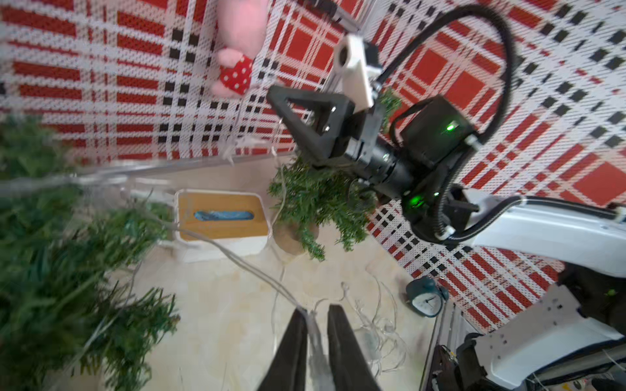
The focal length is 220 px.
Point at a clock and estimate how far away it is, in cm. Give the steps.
Location: (425, 298)
Endpoints: (413, 310), (436, 282)
Size in pixels = √((436 - 413)² + (310 - 282)²) = 36 px
Real size ≈ 9.7 cm
Distance from the camera = focal length × real size / size in pixels = 220 × 9.7 / 36 = 59.3 cm
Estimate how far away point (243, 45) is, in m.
0.41
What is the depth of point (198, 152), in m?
0.64
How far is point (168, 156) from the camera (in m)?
0.58
